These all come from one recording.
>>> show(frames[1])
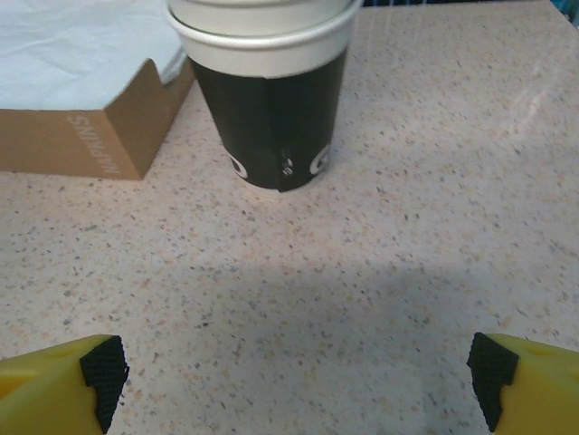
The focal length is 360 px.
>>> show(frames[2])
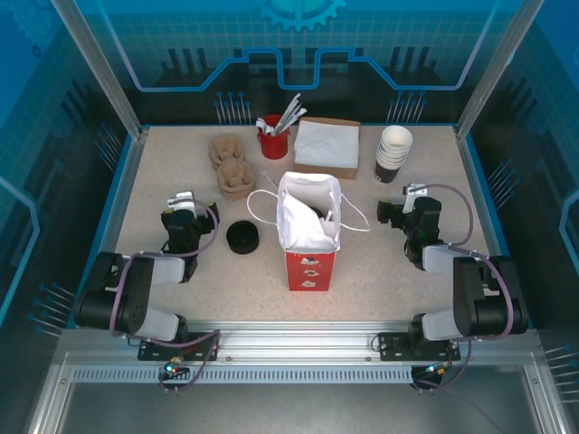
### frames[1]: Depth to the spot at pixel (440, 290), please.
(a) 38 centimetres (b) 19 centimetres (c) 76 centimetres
b

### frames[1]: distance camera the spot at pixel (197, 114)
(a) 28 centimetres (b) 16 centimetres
a

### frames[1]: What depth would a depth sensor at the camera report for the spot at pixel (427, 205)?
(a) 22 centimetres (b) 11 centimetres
a

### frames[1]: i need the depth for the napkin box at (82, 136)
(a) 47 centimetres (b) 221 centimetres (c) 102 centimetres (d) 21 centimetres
d

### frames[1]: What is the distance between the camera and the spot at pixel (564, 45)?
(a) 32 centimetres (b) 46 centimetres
a

